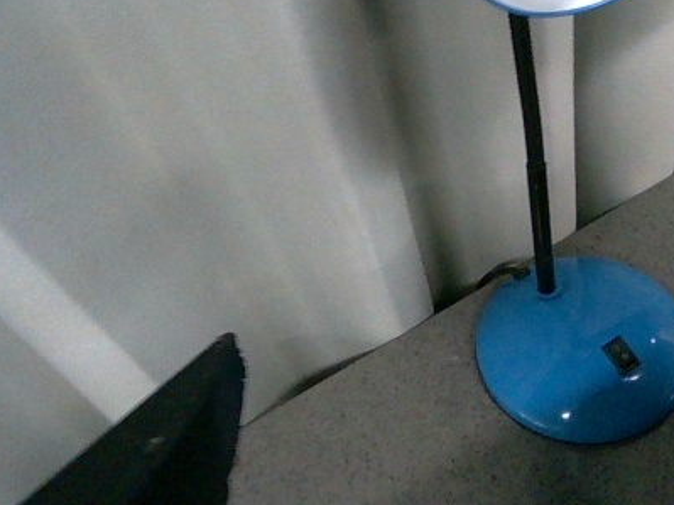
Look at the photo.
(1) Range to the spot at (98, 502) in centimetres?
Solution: Roughly 7.0 cm.
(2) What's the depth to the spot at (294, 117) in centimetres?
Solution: Roughly 33.7 cm.
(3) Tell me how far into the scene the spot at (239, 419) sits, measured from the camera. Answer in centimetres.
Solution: Roughly 10.0 cm.
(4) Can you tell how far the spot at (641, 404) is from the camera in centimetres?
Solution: Roughly 39.1 cm.
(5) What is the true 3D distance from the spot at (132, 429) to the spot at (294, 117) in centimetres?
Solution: Roughly 27.1 cm.
